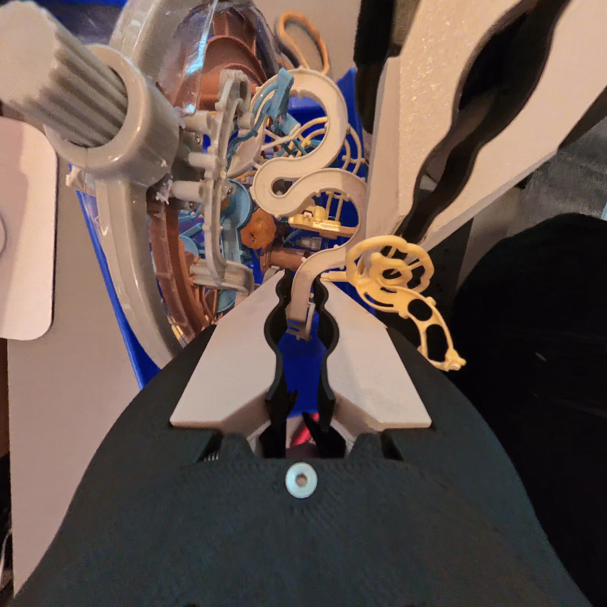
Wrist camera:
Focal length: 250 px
**Question:** Could you tell me how far apart the spot at 276,331 and the ribbed knob at 95,108 really are? Tell me briefly.
**Answer:** It comes to 8.1 cm.

**Question:** Does the spot at 134,229 lie beyond 4 cm of the camera?
**Answer:** Yep.

**Question:** What depth does the camera see the spot at 276,331 at? Tell me briefly.
**Answer:** It's about 10.3 cm away.

**Question:** Is the spot at 100,323 or is the ribbed knob at 95,108 the farther one from the camera? Tell me briefly.
**Answer:** The spot at 100,323 is farther.

**Question:** does the spot at 266,533 sit closer to the lens than the spot at 487,223 does
**Answer:** Yep.

**Question:** Say the depth of the spot at 588,456. Tell me briefly.
**Answer:** Estimated at 16.2 cm.

